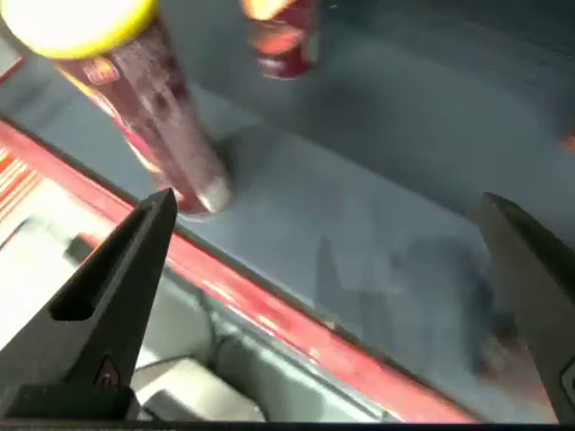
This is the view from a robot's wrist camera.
How much farther into the scene does pixel 147,377 lie than pixel 386,340? No need to be exact. Answer in a sentence.

From the viewpoint, pixel 147,377 is farther than pixel 386,340 by approximately 717 mm.

I'd like to know which is nearer the camera: pixel 371,205 or pixel 128,269. Answer in a sentence.

Between pixel 371,205 and pixel 128,269, the one more in the foreground is pixel 128,269.

Calculate the distance from pixel 412,110 to pixel 147,377. No need to be exact. Answer in a sentence.

The vector from pixel 412,110 to pixel 147,377 has a length of 962 mm.

From this vantage point, how far off is pixel 217,114? No need to be exact. Answer in a sentence.

The camera is separated from pixel 217,114 by 426 mm.

I'd like to know the distance between pixel 128,269 and pixel 217,114. No need to be exact. Tell me briefly.

Straight-line distance, pixel 128,269 to pixel 217,114: 359 mm.

Please report the distance between the lens and pixel 224,208. No need to be exact. Answer in a sentence.

The depth of pixel 224,208 is 375 mm.

Could you estimate how far pixel 412,110 is from the camera? No need to be exact. Answer in a sentence.

The distance between the lens and pixel 412,110 is 399 mm.

